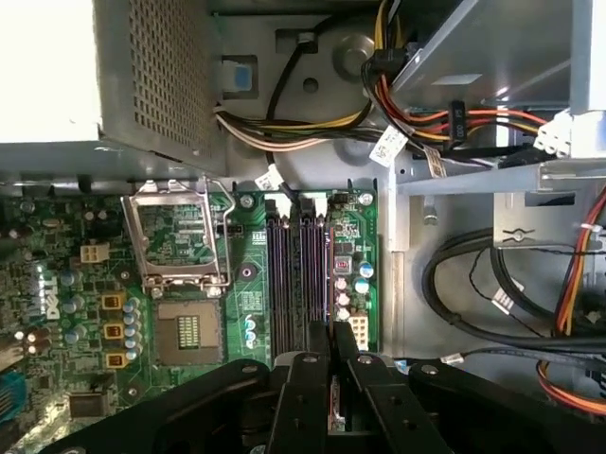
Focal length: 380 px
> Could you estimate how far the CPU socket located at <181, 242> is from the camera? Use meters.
0.227
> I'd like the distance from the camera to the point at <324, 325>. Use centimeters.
16.0
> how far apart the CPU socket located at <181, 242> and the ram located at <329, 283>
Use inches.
3.6
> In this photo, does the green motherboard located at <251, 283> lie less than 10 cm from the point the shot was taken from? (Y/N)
N
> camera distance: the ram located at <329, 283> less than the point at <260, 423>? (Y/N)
N
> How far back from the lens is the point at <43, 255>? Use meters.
0.223
